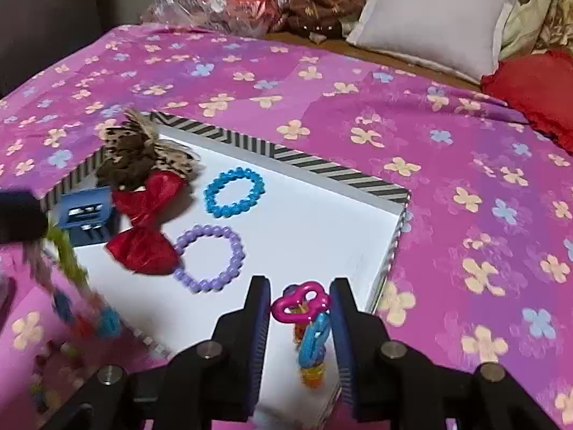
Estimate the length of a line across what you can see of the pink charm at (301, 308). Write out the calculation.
Real size ≈ 1.4 cm
Opposite edges: (291, 291), (310, 321)
Size in pixels = √((310 − 291)² + (321 − 291)²) = 36 px
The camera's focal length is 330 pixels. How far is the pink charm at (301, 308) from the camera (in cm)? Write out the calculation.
Distance = focal length × real size / size in pixels = 330 × 1.4 / 36 = 12.8 cm
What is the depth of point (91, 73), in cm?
59.7
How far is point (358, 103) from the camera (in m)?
0.460
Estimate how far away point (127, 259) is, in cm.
25.8
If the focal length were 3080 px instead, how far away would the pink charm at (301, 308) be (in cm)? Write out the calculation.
Distance = focal length × real size / size in pixels = 3080 × 1.4 / 36 = 119.8 cm
